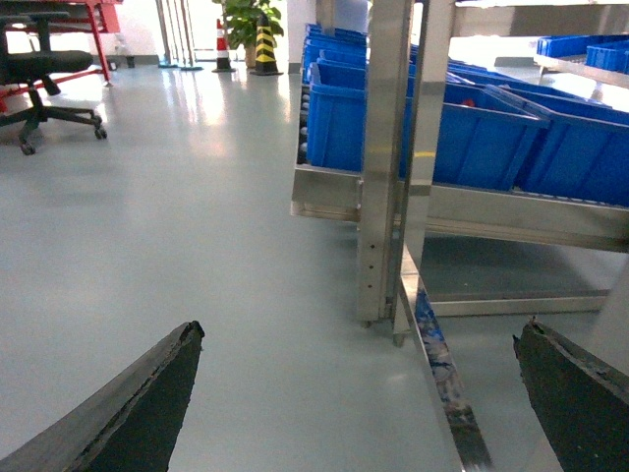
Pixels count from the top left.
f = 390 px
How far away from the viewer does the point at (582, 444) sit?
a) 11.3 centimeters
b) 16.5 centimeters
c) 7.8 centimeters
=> c
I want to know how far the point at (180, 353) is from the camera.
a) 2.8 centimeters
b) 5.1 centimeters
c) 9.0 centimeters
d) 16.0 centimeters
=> c
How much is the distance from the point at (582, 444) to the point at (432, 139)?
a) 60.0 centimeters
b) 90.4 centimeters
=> a
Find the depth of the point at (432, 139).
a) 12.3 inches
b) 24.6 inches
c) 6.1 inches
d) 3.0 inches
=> b
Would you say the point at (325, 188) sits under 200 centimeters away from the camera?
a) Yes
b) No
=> a
